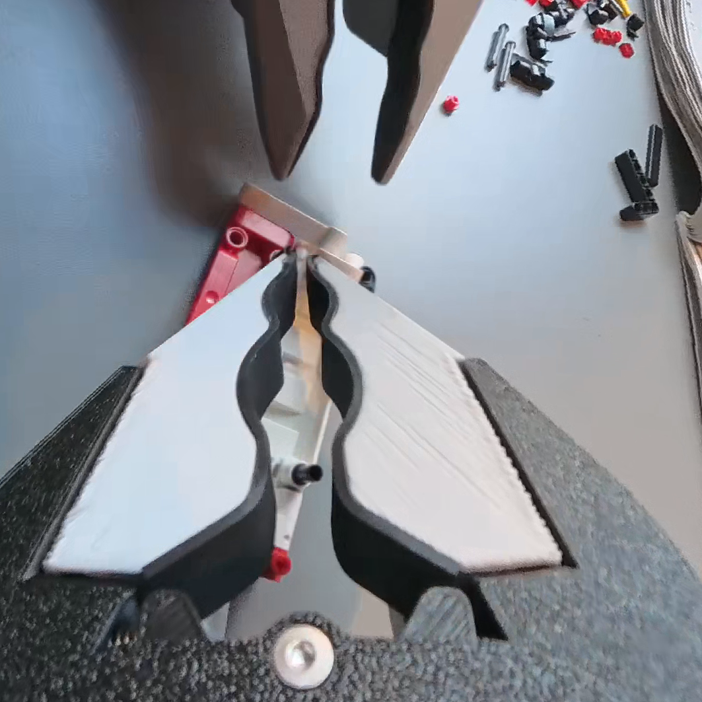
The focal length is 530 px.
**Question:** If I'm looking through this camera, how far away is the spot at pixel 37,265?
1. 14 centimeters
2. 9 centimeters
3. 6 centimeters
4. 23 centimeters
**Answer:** 1

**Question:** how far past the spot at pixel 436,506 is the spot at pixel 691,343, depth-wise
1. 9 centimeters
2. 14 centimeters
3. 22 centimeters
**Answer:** 3

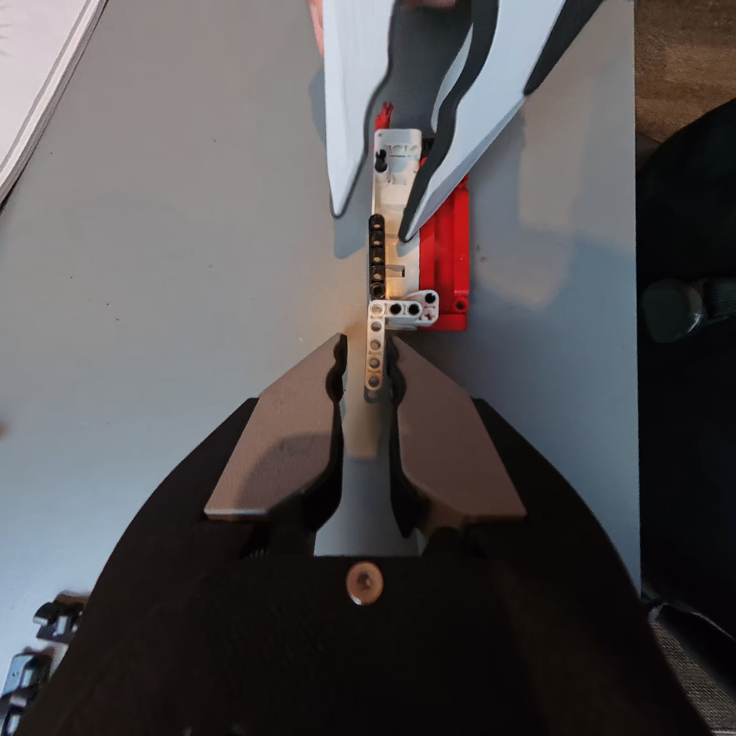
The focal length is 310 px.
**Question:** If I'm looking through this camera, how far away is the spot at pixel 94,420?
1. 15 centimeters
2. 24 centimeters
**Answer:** 1

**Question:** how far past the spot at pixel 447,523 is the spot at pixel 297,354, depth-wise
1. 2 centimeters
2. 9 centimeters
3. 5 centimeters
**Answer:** 2

